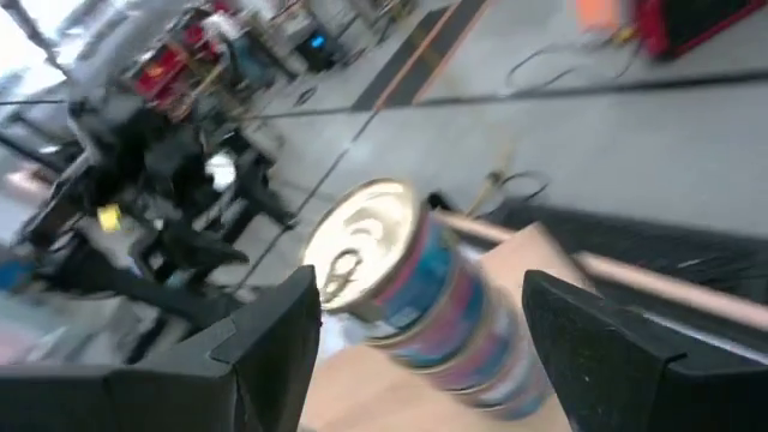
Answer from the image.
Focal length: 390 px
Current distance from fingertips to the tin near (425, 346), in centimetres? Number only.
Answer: 11.3
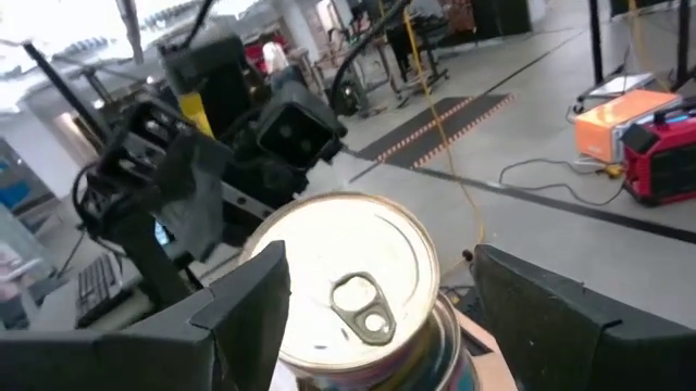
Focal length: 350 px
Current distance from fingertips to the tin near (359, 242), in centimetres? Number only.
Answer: 9.2
